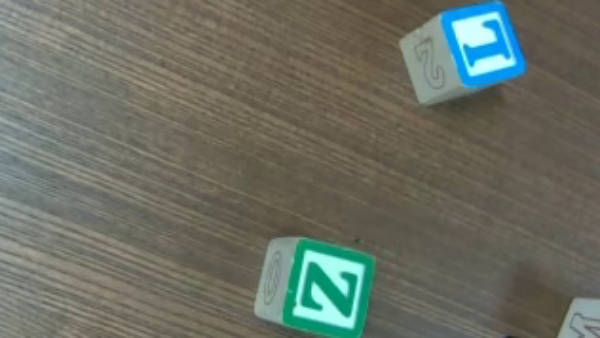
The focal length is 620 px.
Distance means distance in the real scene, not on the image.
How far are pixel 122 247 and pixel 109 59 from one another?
7.3cm

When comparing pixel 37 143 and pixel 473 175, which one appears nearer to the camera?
pixel 37 143

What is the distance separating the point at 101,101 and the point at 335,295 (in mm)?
112

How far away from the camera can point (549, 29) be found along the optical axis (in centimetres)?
30.7

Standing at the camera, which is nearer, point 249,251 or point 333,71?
point 249,251

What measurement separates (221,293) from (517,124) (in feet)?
0.503

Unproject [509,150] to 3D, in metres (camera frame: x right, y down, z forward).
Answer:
(0.090, -0.008, 0.289)

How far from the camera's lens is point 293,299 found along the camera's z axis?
0.211 m

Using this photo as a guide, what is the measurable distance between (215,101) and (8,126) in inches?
3.16

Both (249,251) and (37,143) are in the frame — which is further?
(249,251)

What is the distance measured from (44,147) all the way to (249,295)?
9.6 centimetres

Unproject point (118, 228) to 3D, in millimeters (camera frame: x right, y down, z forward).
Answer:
(-68, 22, 223)

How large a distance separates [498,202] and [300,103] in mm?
96

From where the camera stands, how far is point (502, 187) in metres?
0.285

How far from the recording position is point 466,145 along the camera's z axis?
282 mm

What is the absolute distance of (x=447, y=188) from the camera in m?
0.275

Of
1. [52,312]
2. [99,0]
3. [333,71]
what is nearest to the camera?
[52,312]

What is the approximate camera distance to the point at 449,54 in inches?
9.91

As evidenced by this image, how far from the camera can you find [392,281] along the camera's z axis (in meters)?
0.259

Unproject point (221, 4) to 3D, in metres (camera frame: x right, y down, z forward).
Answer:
(-0.033, -0.068, 0.252)

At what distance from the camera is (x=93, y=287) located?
0.217 m

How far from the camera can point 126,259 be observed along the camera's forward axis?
0.222m

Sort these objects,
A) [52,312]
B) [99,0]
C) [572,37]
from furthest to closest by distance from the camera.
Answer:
[572,37]
[99,0]
[52,312]
